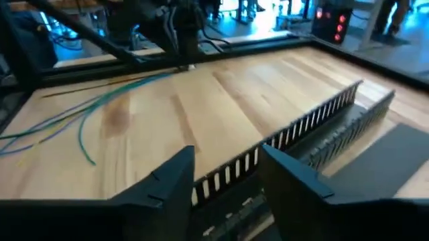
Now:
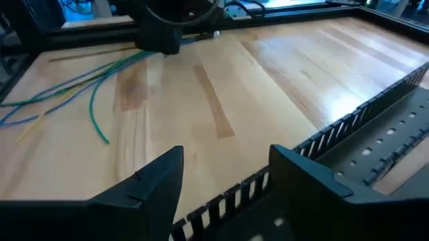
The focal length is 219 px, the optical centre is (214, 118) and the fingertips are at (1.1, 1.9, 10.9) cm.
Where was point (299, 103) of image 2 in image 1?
[255, 122]
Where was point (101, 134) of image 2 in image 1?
[88, 158]
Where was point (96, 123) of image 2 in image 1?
[84, 148]
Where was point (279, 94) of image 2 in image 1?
[241, 116]
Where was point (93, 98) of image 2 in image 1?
[82, 127]
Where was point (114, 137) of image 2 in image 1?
[99, 159]
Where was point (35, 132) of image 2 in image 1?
[30, 158]
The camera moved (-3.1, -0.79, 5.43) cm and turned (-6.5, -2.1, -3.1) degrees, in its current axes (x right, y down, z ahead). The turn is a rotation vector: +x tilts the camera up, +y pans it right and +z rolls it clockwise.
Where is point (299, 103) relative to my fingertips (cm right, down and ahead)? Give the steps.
Same point in image 1: (255, 122)
Lens distortion: small
Corrected for the turn = (255, 122) rotated by (6.5, 2.1, 3.1) degrees = (264, 99)
Shift in x = 264 - 299 = -35 px
Pixels from centre = 264 - 214 = 50 px
Depth = (focal length × move right - pixels from centre × move ahead) / shift = (219 × (-3.1) - 50 × 5.43) / (-35) = (-678.9 - 271.5) / (-35) = -950.4 / (-35) = 27.2 cm
Right of the camera = (x - centre x) × depth / focal length = (299 - 214) × 27.2 / 219 = 10.6 cm
Down from the camera = (y - centre y) × depth / focal length = (103 - 118) × 27.2 / 219 = -1.9 cm
From the fingertips = (right, down, depth) - fingertips = (10.6, -1.9, 27.2) - (1.1, 1.9, 10.9) = (9.5, -3.8, 16.3) cm
Would the fingertips close on that exact spot? no
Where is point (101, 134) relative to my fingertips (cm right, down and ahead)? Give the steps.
Same point in image 1: (88, 158)
Lens distortion: small
Corrected for the turn = (88, 158) rotated by (6.5, 2.1, 3.1) degrees = (99, 126)
Shift in y = 126 - 134 = -8 px, too small to triangulate
Estimated depth ≈ 24.6 cm
Right of the camera = (x - centre x) × depth / focal length = (101 - 214) × 24.6 / 219 = -12.7 cm
Down from the camera = (y - centre y) × depth / focal length = (134 - 118) × 24.6 / 219 = 1.8 cm
From the fingertips = (right, down, depth) - fingertips = (-12.7, 1.8, 24.6) - (1.1, 1.9, 10.9) = (-13.8, -0.1, 13.7) cm
Would the fingertips close on that exact spot? no
